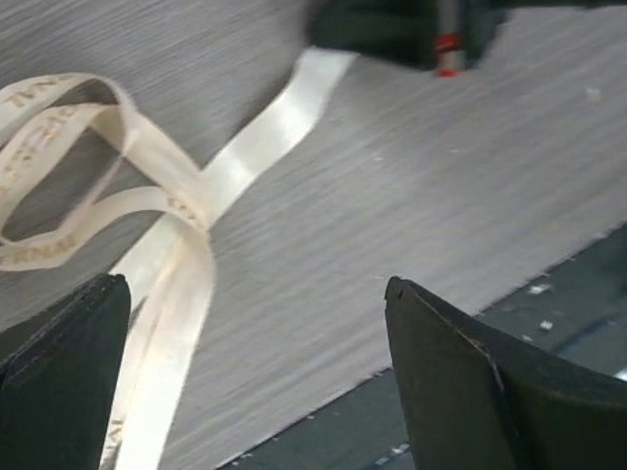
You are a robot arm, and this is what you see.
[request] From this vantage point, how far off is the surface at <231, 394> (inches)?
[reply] 13.1 inches.
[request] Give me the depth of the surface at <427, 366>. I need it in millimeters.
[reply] 115 millimeters.
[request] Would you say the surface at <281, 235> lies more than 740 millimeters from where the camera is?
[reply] No.
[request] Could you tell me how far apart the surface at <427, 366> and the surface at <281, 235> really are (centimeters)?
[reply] 21.5 centimeters.
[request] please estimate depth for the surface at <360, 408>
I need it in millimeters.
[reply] 362 millimeters.
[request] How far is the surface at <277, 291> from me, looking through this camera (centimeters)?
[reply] 33.0 centimeters.
